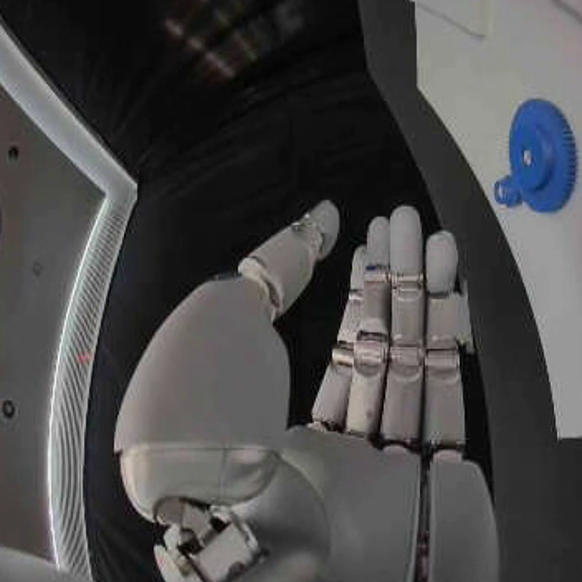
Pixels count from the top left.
Depth-wise, the spot at <131, 106> exceeds the spot at <311, 123> by 0.149 metres.
Relative to the camera, the spot at <453, 114> sits at a depth of 0.167 metres.
Relative to the camera, the spot at <252, 131> sits at a depth of 1.094 metres.
